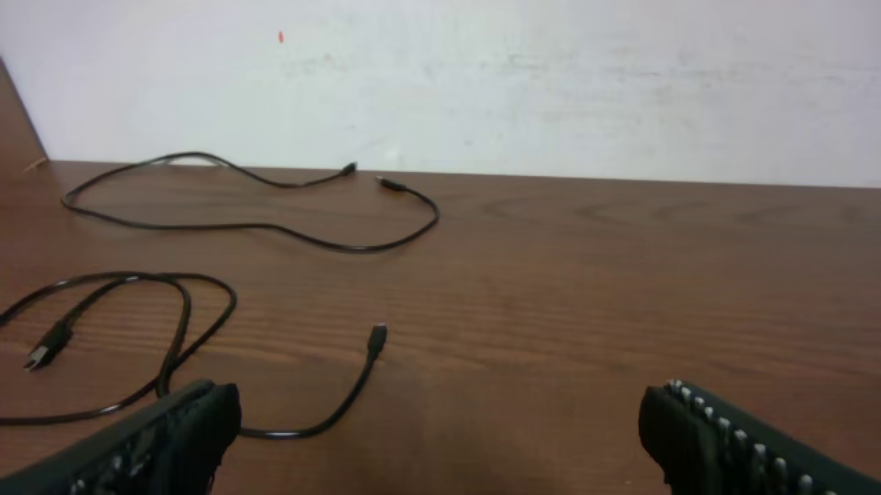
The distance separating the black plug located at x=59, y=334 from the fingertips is thirty-seven centimetres.
